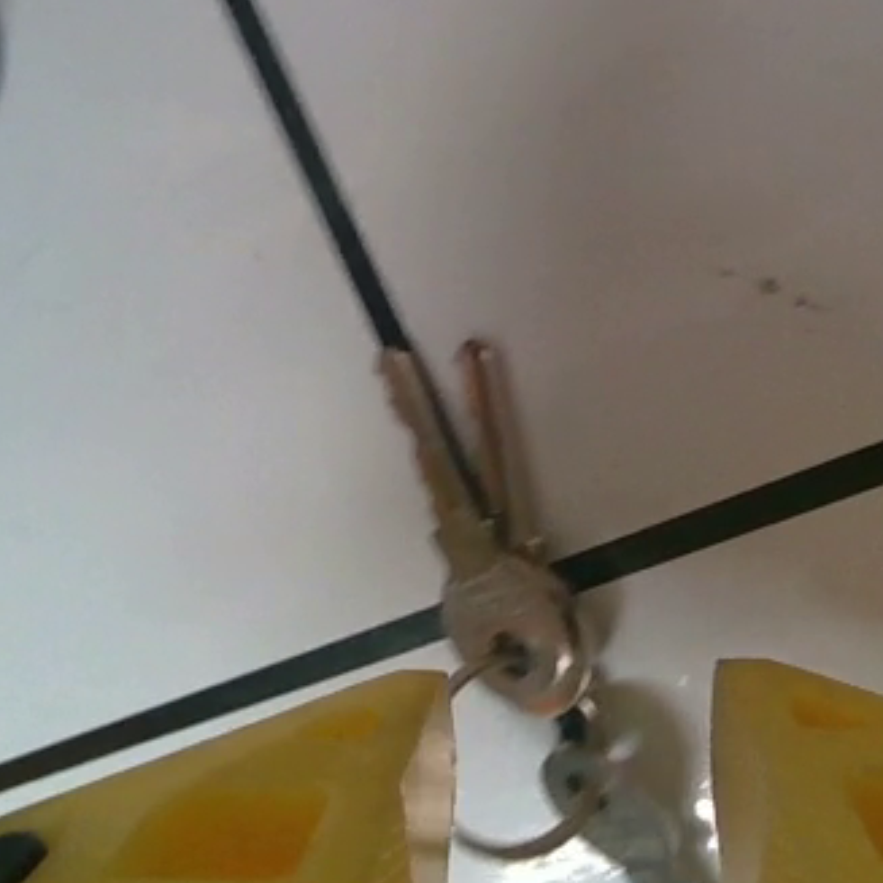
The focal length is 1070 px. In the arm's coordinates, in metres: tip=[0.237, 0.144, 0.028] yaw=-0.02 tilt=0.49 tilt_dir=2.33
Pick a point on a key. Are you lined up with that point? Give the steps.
Key: pixel (509, 622)
Going straight down, the gripper lands at: (643, 637)
Offset right in the image: about -0.014 m
Offset up in the image: about 0.001 m
Image right, in the arm's axes = (cos(yaw), sin(yaw)) = (cos(-0.02), sin(-0.02)) = (1.000, -0.020)
Image up, in the arm's axes = (-sin(yaw), cos(yaw)) = (0.020, 1.000)
Move = offset right * image right + offset up * image up = -0.014 * (1.000, -0.020) + 0.001 * (0.020, 1.000) = (-0.014, 0.001) m
Goal = tip + move = (0.237, 0.144) + (-0.014, 0.001) = (0.223, 0.145) m
Length of the move = sqrt((-0.014)^2 + 0.001^2) = 0.014 m
Lined up (within 0.02 m)? 0.014 < 0.02, so yes
